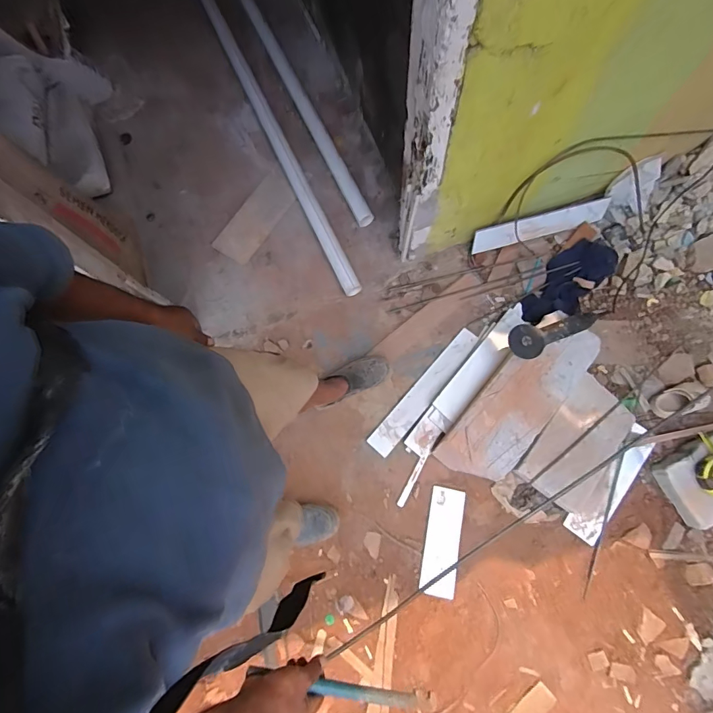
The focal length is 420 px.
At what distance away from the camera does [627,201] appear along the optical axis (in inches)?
55.62

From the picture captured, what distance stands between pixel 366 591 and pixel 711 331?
4.392ft

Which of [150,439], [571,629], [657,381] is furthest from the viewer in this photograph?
[657,381]

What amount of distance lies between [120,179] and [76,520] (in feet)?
5.65

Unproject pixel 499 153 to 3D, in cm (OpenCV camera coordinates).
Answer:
(35.8, -50.8, 102.3)

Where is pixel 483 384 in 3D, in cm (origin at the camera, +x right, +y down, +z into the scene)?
(38.7, 8.3, 127.5)

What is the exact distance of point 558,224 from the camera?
55.49 inches

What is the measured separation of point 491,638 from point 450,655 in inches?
4.75

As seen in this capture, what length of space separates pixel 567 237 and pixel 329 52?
1225 mm

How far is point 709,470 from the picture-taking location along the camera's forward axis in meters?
1.16

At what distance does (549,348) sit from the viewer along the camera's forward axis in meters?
1.25

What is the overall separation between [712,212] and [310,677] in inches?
67.91

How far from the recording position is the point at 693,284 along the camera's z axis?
4.447ft

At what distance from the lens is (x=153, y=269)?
4.884 ft

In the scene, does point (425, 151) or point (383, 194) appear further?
point (383, 194)

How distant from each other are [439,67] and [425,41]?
60mm

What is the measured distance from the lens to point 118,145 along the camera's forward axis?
1606 mm

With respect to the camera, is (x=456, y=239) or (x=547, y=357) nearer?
(x=547, y=357)

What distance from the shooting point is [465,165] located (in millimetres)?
1039

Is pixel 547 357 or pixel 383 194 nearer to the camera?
pixel 547 357

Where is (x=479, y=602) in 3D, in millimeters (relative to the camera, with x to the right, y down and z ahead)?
(344, 686, 1191)

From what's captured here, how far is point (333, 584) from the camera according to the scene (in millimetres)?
1216

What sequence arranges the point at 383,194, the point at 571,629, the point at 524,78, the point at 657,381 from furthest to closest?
the point at 383,194
the point at 657,381
the point at 571,629
the point at 524,78
